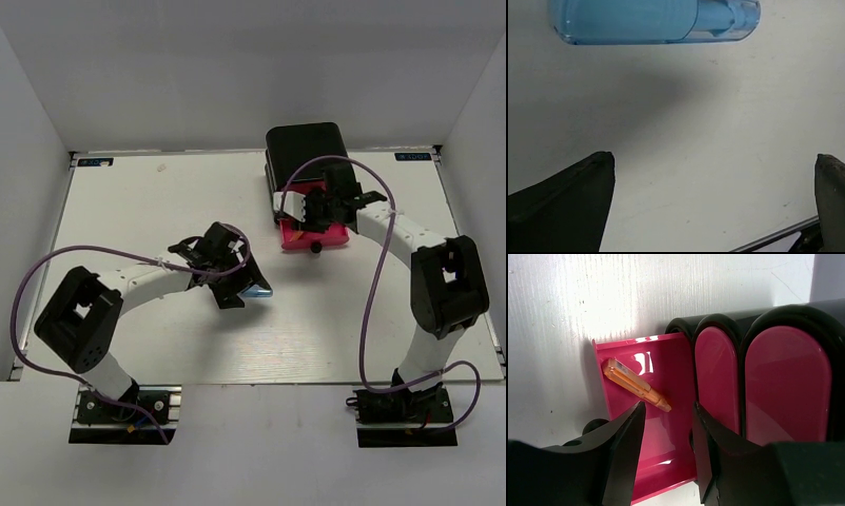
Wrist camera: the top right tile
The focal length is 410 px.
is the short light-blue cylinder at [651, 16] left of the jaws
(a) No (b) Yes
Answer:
(b)
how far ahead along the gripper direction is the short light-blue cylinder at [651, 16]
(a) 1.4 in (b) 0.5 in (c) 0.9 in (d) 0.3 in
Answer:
(a)
